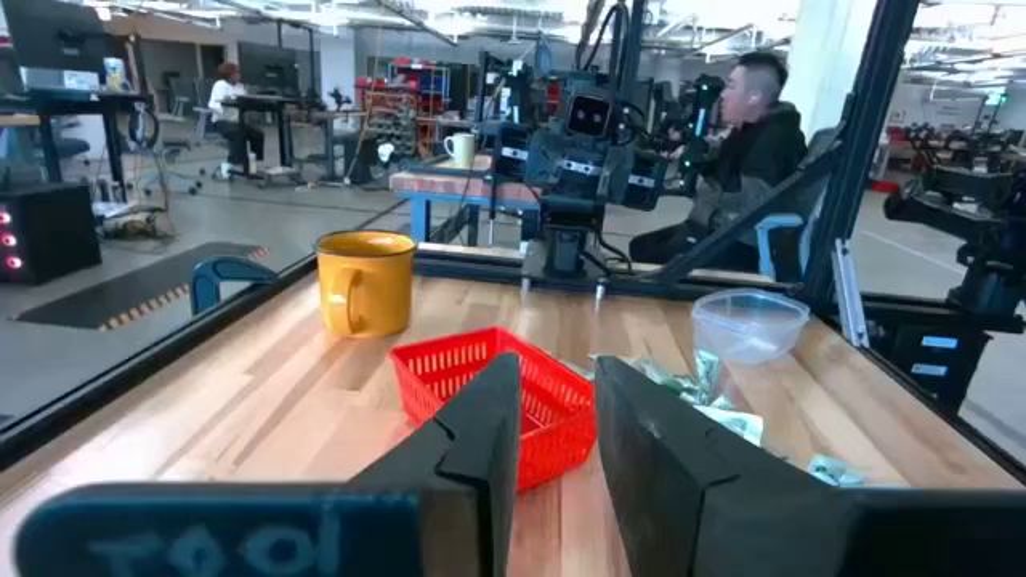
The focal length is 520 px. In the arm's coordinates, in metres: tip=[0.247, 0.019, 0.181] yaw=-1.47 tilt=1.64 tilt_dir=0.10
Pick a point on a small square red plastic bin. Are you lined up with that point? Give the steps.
Small square red plastic bin: pixel (440, 363)
Where the gripper would land if it went straight down: below the picture
Gap right in the picture ~ -0.068 m
Gap up in the picture ~ 0.310 m
Picture right, in the arm's axes = (cos(yaw), sin(yaw)) = (cos(-1.47), sin(-1.47)) = (0.101, -0.995)
Picture up, in the arm's axes = (-sin(yaw), cos(yaw)) = (0.995, 0.101)
Move = gap right * picture right + gap up * picture up = -0.068 * (0.101, -0.995) + 0.310 * (0.995, 0.101) = (0.302, 0.099) m
Goal = tip + move = (0.247, 0.019) + (0.302, 0.099) = (0.549, 0.118) m
Length of the move = sqrt(0.302**2 + 0.099**2) = 0.318 m
Lined up (within 0.02 m)? 0.318 >= 0.02, so no
